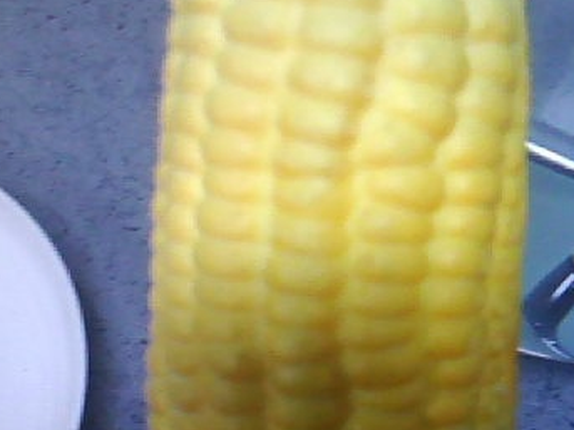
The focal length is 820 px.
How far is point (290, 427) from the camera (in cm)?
8.4
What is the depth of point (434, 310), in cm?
8.3
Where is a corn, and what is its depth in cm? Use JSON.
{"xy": [342, 178], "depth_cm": 8.0}
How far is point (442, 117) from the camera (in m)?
0.081
